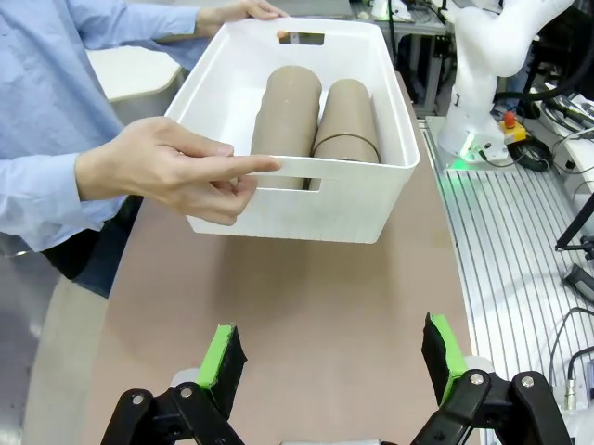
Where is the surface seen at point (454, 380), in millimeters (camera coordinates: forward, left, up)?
(97, -52, -51)

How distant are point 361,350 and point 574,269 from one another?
561 mm

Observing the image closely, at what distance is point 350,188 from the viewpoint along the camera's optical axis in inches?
12.11

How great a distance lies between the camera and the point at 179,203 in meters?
0.26

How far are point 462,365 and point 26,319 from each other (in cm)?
221.7

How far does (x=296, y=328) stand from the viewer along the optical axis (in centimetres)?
48.5

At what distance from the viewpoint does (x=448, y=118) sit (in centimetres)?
82.8

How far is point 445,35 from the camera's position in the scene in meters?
1.61

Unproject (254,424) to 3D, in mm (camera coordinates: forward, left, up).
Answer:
(403, 59, -266)

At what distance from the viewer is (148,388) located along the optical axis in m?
0.43

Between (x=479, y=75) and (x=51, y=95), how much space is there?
2.937ft

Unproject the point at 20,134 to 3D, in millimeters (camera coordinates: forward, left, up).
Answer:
(377, 428, 145)

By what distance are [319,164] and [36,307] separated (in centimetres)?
206.6

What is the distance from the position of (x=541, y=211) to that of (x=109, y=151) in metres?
0.95

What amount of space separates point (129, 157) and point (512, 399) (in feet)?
0.92

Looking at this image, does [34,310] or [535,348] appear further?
[34,310]

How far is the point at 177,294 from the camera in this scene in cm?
53.0

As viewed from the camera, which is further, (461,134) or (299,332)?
(461,134)

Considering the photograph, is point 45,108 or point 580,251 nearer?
point 45,108

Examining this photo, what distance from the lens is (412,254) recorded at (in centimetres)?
54.4

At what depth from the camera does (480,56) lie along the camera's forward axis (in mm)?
606

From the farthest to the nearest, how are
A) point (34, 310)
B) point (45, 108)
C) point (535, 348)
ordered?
point (34, 310)
point (535, 348)
point (45, 108)

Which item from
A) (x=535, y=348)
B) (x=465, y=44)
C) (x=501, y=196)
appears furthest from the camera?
(x=501, y=196)
